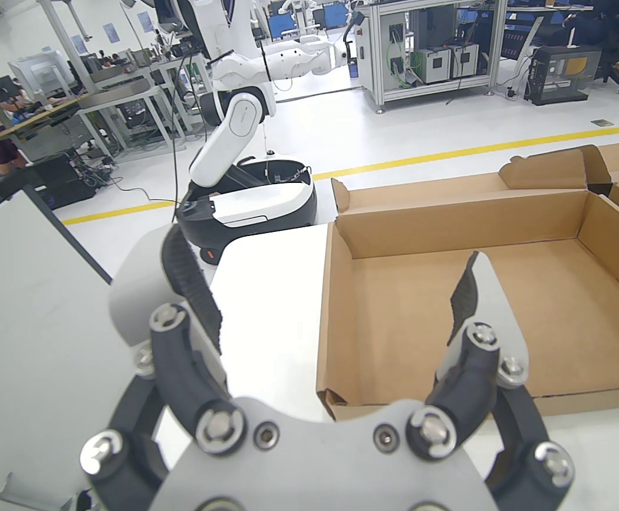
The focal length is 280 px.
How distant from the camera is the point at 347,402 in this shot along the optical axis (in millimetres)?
225

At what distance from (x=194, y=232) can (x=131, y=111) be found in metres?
3.28

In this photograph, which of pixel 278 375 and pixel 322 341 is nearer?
pixel 322 341

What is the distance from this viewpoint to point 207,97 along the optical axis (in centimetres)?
118.6

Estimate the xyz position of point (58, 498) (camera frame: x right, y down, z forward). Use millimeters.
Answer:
(-339, 328, 367)

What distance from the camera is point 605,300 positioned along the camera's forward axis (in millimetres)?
261

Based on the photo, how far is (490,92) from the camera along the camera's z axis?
8.541 ft

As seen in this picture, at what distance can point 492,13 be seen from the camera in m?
2.34

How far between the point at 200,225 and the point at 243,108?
55.8cm

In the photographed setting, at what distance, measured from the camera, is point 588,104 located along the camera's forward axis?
6.884ft

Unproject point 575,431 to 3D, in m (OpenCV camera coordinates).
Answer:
(0.206, 0.138, 0.198)

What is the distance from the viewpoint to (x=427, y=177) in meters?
1.80

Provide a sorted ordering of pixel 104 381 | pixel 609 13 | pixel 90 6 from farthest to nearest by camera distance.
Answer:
pixel 90 6 → pixel 609 13 → pixel 104 381

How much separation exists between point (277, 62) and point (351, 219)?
0.84m

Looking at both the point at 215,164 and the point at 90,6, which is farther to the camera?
the point at 90,6

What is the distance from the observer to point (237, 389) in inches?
11.91

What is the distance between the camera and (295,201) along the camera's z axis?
4.341 feet

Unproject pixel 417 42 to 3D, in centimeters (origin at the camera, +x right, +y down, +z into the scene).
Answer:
(110.3, -218.9, 266.0)

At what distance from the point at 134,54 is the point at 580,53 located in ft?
15.71

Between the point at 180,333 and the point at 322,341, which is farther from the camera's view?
the point at 322,341

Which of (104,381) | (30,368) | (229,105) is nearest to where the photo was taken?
(30,368)

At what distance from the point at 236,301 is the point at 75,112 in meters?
4.05

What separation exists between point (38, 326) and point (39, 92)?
3.89 meters
